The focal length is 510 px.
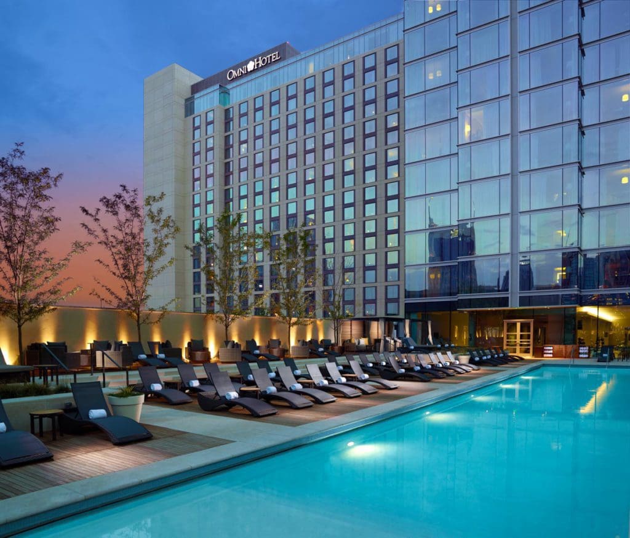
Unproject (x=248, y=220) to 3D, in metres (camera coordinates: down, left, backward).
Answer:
(-5.74, 7.83, -59.59)

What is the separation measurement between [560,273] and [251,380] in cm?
2798

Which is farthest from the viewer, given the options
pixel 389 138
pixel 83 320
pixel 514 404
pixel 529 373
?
pixel 389 138

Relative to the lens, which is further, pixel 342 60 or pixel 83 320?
pixel 342 60

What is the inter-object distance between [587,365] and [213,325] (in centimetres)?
1983

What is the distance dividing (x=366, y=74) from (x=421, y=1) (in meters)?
10.1

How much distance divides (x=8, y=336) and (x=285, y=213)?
41544 millimetres

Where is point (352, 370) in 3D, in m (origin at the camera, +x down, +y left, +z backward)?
(3.26, -1.22, -16.38)

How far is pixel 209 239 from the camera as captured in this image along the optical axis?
25594 millimetres

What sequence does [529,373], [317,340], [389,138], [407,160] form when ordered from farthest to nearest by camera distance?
[389,138] → [407,160] → [317,340] → [529,373]

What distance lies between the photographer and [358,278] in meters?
50.7

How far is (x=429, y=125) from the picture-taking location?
41125 mm

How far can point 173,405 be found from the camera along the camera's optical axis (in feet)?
38.8

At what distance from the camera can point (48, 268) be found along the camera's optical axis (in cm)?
1619

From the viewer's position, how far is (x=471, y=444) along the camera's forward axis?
30.6 ft

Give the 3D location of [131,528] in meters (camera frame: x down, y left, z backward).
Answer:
(2.78, 1.97, -5.45)

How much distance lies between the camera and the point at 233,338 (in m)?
25.6

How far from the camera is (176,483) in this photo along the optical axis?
20.9ft

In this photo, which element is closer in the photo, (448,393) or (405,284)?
(448,393)

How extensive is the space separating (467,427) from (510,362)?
19.4m

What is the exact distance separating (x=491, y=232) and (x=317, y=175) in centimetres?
2254

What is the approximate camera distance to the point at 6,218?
50.8 feet

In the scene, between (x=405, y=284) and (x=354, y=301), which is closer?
(x=405, y=284)
